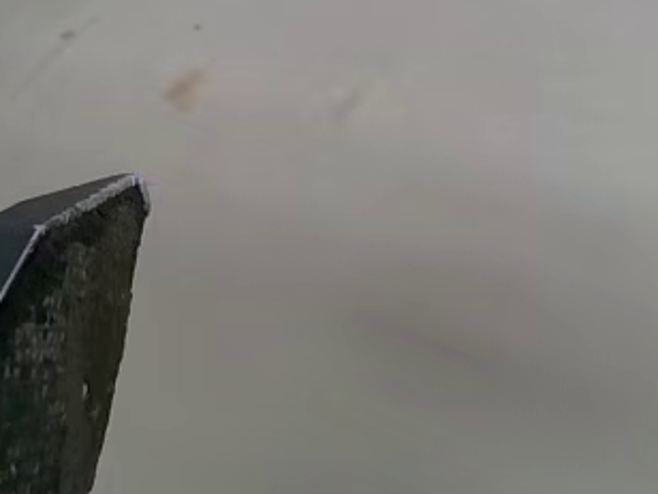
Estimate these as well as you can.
(1) The spot at pixel (312, 105) from the spot at pixel (137, 78), distance?
a: 51 millimetres b: 371 millimetres c: 191 millimetres d: 99 millimetres
Solution: a
(2) Estimate the distance from the camera to the spot at pixel (137, 78).
a: 154 millimetres b: 104 millimetres c: 343 millimetres d: 230 millimetres
Solution: d
(3) Depth of the spot at pixel (18, 469) from the viewer?
a: 69 millimetres b: 128 millimetres c: 239 millimetres d: 37 millimetres
Solution: a
